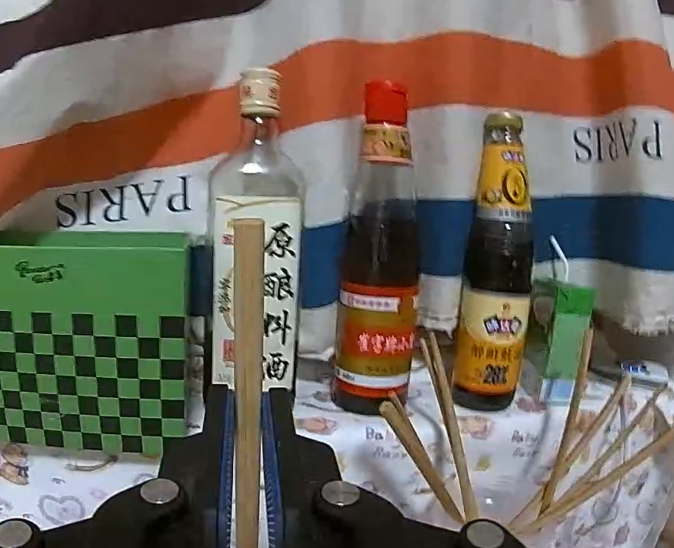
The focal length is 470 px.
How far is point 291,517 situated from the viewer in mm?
75

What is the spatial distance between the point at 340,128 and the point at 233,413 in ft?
0.944

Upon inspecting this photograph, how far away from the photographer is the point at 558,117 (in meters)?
0.414

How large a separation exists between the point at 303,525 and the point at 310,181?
0.995ft

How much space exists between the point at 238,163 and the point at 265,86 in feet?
0.196

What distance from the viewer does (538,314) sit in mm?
419

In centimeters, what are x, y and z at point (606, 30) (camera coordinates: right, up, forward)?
(27.3, 22.7, 35.9)

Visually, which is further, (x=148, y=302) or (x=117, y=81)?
(x=117, y=81)

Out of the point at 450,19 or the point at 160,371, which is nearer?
the point at 160,371

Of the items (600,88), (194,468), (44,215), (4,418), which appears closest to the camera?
(194,468)

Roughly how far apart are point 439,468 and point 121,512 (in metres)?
0.330

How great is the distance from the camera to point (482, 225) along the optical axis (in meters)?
0.372

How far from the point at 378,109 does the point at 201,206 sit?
0.168 meters

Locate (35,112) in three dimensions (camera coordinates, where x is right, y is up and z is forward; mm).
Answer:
(-209, 118, 272)

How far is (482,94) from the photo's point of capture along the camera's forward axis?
14.54 inches

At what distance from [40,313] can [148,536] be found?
22.2 centimetres

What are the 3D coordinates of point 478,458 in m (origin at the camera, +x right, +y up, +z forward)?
(0.122, -0.148, 0.358)

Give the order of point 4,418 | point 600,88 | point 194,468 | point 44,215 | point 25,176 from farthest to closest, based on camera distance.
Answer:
point 600,88, point 44,215, point 25,176, point 4,418, point 194,468

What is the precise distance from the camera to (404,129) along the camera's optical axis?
0.349 m

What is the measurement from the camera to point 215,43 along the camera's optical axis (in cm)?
36.3

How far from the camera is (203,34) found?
0.351m

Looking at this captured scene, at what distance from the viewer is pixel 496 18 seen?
14.07 inches

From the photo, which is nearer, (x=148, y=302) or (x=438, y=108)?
(x=148, y=302)
